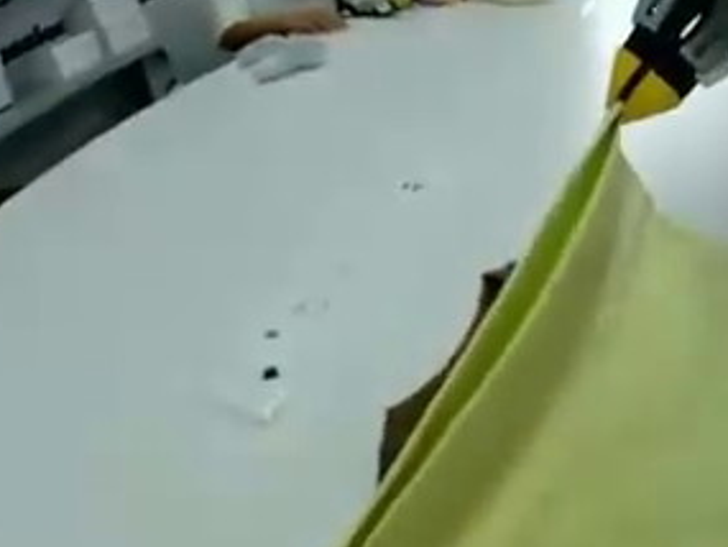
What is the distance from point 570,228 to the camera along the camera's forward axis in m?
0.256

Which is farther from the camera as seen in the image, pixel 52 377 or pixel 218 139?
pixel 218 139

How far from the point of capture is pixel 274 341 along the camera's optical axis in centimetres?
32.9

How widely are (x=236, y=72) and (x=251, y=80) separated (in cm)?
9.2

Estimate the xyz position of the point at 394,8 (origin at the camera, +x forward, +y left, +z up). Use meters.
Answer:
(1.183, -0.087, 0.632)

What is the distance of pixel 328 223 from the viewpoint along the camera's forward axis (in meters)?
0.432

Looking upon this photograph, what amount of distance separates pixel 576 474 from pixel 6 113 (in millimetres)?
2017

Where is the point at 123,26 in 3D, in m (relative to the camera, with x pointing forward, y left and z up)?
(1.939, 0.940, 1.071)

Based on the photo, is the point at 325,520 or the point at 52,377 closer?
the point at 325,520

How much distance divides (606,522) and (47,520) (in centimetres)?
28.0

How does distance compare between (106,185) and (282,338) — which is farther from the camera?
(106,185)

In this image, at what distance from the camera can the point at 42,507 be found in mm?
244

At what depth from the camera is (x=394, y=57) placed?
0.840 m

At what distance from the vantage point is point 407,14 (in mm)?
1185

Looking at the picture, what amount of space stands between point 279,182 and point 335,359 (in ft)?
0.822

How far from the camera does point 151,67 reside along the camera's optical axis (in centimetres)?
237.4

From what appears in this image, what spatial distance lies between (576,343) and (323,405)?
0.442 ft

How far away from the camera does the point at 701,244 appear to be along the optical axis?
1.047ft

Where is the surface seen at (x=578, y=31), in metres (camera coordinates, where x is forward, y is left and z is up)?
(0.918, -0.417, 0.477)

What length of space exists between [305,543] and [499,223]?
274 millimetres

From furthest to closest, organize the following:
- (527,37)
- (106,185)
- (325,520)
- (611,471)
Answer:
(527,37) → (106,185) → (325,520) → (611,471)

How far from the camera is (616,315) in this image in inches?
10.62

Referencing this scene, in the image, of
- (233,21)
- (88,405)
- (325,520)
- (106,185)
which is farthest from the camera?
(233,21)
